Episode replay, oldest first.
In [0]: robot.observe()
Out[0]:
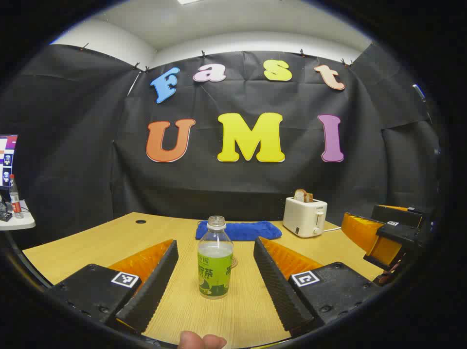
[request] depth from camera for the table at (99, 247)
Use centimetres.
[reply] 28.6
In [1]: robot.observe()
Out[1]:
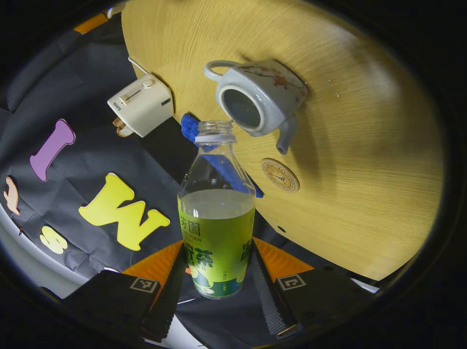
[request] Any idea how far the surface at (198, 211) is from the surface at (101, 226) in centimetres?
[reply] 73.8
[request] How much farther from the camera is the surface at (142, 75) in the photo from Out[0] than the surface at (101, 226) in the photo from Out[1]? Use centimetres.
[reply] 37.7
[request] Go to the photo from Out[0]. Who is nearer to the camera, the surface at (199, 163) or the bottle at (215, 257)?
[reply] bottle at (215, 257)
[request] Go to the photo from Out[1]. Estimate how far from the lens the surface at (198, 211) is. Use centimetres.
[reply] 8.8
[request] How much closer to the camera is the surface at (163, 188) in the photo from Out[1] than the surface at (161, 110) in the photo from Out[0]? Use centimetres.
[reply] 26.4
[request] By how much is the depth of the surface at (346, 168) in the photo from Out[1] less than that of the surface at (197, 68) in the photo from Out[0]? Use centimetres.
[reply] 69.0
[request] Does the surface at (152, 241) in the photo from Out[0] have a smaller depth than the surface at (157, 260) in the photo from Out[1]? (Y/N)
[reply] N
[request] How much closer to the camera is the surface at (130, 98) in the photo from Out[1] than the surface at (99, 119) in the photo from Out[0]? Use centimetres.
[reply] 34.7
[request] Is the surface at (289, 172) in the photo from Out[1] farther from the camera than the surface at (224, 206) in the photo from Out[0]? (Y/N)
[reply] N
